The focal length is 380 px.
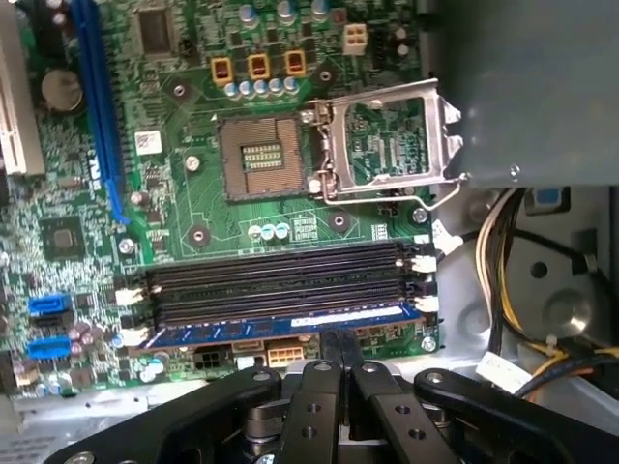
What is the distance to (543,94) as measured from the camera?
0.383 feet

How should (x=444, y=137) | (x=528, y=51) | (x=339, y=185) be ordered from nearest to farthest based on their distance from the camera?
(x=528, y=51), (x=444, y=137), (x=339, y=185)

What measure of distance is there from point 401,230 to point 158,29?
16.2cm

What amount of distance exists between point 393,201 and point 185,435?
143 mm

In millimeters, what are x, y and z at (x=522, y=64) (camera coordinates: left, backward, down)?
(-70, -125, -57)

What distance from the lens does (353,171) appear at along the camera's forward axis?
201mm

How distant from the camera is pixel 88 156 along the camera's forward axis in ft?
0.65

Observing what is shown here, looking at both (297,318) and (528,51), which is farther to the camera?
(297,318)

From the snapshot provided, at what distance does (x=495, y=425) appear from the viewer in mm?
91

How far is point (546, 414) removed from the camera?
0.290ft

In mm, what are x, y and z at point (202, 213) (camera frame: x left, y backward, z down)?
(57, -202, -12)

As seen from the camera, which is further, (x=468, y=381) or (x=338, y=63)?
(x=338, y=63)

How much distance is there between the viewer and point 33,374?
0.21 m

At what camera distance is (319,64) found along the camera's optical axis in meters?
0.19

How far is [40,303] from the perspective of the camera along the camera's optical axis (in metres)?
0.20

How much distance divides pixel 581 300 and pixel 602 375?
72 millimetres

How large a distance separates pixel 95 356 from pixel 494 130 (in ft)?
0.75

